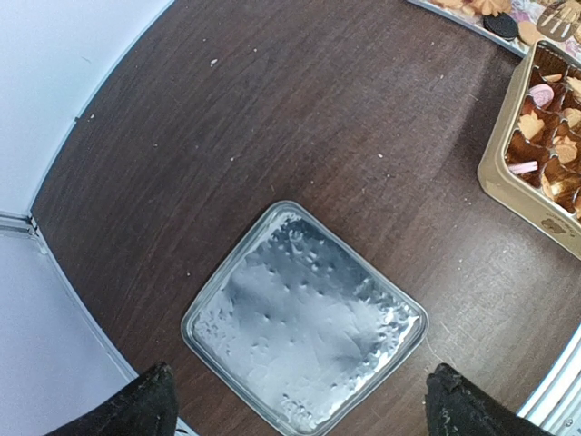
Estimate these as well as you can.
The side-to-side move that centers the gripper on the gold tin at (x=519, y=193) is 19 centimetres right.
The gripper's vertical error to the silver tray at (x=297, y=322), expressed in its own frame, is 11 centimetres down.
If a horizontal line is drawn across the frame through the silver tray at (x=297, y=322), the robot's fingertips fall below it.
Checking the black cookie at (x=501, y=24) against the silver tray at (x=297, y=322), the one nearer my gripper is the silver tray.
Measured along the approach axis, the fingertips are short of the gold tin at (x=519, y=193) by 15 centimetres.
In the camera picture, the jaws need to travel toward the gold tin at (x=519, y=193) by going up.
